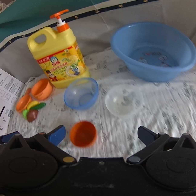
The z-distance from the camera to the translucent blue bowl at (81, 93) is 36.4 centimeters.
The z-distance from the camera to the big blue basin at (153, 49) is 37.9 centimeters.
The z-distance from the camera to the yellow detergent jug at (58, 59) is 30.7 centimeters.
The z-distance from the camera to the small dark-orange bowl at (83, 134) is 26.8 centimeters.
The z-distance from the camera to the surface at (136, 91) is 30.7 centimeters.
The z-distance from the camera to the surface at (78, 145) is 23.5 centimeters.
In the depth comparison of the surface at (71, 105) and the surface at (132, 134), the closer one is the surface at (132, 134).
